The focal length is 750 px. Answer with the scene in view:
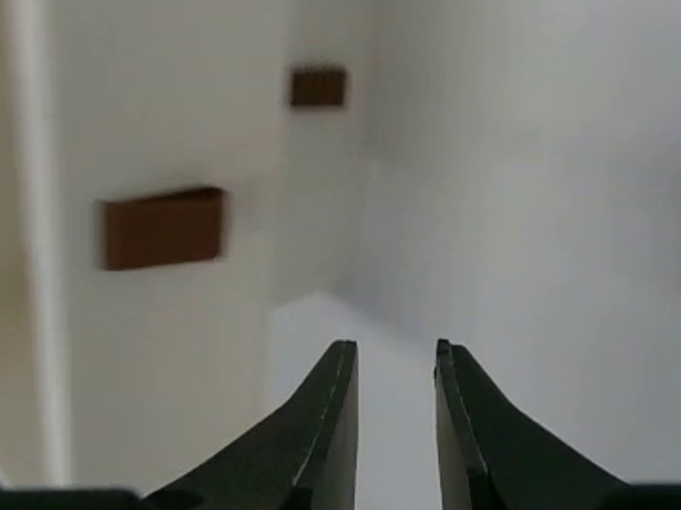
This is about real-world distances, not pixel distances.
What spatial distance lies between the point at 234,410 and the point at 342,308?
256 mm

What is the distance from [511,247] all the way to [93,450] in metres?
0.235

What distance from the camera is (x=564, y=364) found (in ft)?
1.211

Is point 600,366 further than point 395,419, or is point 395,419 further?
point 395,419

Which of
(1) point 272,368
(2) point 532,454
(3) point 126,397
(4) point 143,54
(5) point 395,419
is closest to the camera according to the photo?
(2) point 532,454

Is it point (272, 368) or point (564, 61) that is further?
point (272, 368)

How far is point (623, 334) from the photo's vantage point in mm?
340

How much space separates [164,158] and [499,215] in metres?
0.226

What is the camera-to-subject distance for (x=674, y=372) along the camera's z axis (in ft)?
1.061

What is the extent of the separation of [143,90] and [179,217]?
34 millimetres

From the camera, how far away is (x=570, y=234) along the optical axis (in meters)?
0.352

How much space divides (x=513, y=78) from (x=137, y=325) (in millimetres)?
232

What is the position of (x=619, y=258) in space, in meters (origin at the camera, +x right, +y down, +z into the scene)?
(0.129, 0.002, 0.335)

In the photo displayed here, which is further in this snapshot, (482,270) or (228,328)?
(482,270)

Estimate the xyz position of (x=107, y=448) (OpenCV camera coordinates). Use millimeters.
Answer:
(-66, 55, 220)

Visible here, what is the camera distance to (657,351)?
1.077 feet

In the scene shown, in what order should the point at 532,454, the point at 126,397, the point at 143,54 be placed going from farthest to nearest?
the point at 126,397, the point at 143,54, the point at 532,454

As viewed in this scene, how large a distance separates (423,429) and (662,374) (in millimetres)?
168

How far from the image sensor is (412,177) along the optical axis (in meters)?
0.424

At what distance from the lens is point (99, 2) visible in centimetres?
17.3

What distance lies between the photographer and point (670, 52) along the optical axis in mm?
300

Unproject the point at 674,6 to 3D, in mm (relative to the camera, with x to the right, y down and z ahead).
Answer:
(138, -103, 295)

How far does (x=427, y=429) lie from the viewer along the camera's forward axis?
17.88 inches
